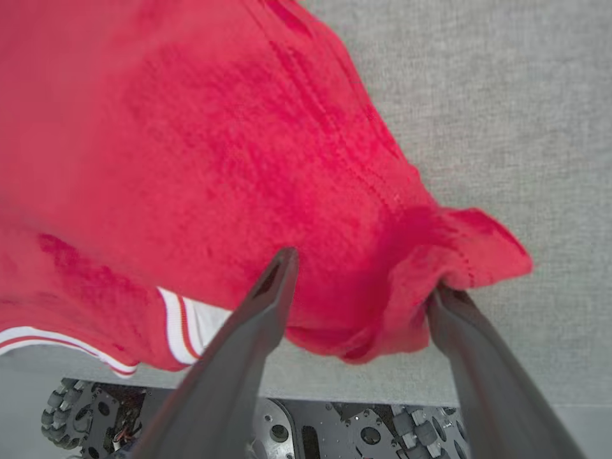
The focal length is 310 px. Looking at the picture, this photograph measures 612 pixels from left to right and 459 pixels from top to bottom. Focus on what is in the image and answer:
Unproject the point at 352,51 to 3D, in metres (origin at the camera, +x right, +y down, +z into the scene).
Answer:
(0.017, -0.065, 0.113)

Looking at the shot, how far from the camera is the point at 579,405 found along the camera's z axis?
0.128 meters

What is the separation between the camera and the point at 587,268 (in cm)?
11.0

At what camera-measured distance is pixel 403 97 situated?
0.114m

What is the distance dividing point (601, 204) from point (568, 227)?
1.4cm

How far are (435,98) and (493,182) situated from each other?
3.9 centimetres

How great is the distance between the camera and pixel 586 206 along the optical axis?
4.08 inches

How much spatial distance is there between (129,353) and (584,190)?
8.76 inches

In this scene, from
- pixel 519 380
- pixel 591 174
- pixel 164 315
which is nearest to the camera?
pixel 519 380

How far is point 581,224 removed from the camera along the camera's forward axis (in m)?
0.106

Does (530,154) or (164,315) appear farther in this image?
(164,315)

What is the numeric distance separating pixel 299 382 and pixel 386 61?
6.30 inches

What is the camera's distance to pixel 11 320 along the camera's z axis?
0.644 ft

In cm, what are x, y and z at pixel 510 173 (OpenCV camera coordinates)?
(7.7, -2.1, 10.9)

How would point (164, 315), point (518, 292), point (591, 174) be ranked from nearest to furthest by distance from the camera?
point (591, 174)
point (518, 292)
point (164, 315)

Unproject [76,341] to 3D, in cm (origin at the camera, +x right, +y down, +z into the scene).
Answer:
(-12.7, 6.3, 18.8)

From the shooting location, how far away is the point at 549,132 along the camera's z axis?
0.102 meters

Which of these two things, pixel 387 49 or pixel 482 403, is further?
pixel 387 49

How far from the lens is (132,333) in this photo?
166mm

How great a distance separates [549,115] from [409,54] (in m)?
0.055

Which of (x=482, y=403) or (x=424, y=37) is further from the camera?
(x=424, y=37)

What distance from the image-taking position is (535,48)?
0.097 metres

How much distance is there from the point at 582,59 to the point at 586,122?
21mm
